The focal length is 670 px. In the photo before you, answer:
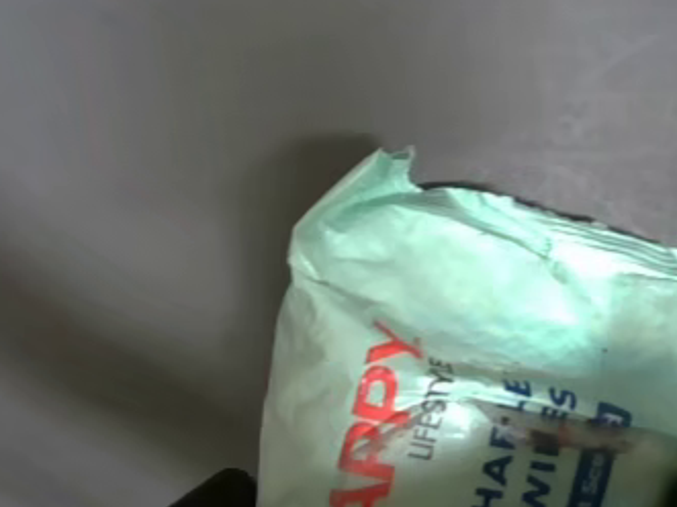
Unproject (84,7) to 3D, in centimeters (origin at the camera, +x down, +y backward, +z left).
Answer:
(-3.7, -10.9, 3.7)

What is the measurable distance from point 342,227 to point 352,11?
38 mm

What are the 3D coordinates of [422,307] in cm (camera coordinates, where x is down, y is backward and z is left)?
(0.7, -8.0, -1.0)

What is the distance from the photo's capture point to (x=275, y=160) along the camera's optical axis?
106 mm

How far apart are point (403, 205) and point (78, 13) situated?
0.199 feet

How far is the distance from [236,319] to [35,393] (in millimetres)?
35

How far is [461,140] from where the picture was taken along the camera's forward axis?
102 mm

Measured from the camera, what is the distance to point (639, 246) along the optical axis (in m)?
0.089

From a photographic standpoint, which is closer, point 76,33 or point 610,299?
point 610,299

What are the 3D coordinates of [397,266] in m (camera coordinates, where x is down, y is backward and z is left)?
(0.002, -0.082, -0.008)

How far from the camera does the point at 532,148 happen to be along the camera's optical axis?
0.328 ft

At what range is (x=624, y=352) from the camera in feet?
0.263

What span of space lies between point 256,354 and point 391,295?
3.6cm

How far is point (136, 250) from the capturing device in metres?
0.111

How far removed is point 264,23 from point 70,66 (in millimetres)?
30

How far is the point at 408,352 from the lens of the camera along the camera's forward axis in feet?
0.255

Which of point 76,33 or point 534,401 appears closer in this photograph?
point 534,401

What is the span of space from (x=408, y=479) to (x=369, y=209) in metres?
0.033

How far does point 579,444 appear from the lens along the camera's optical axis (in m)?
0.075

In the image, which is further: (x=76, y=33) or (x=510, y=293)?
(x=76, y=33)

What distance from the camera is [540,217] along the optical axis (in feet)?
0.291
